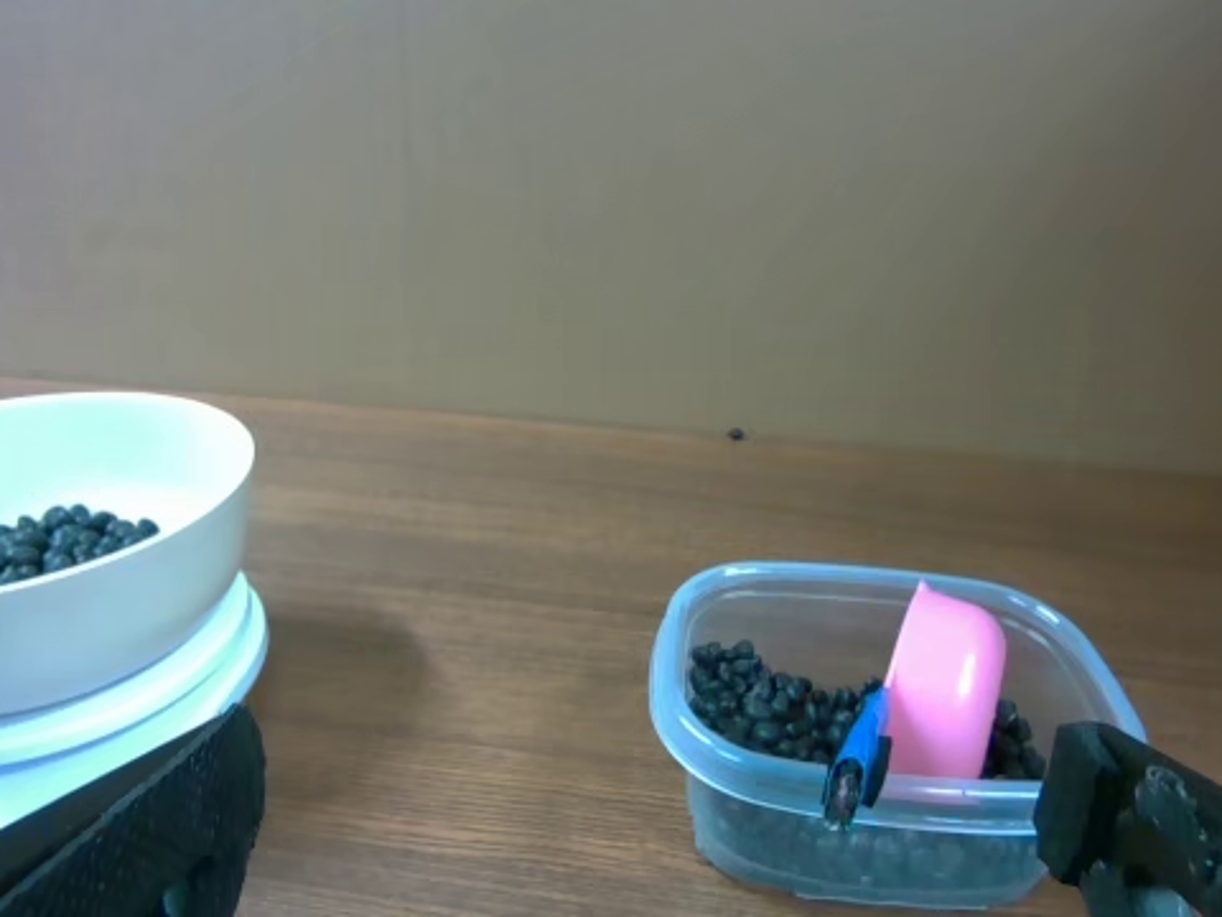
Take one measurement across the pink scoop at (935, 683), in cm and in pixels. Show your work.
True span ≈ 3.6 cm
Opposite edges: (890, 674), (997, 697)
Span in pixels = √((997 − 890)² + (697 − 674)²) = 109 px
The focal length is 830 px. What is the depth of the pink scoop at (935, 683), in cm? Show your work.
Depth = focal length × true span / span in pixels = 830 × 3.6 / 109 = 27.4 cm
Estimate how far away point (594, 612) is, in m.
0.42
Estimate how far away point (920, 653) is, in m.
0.28
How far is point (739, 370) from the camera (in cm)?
61.6
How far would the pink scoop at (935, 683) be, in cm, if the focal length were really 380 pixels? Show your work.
Depth = focal length × true span / span in pixels = 380 × 3.6 / 109 = 12.6 cm
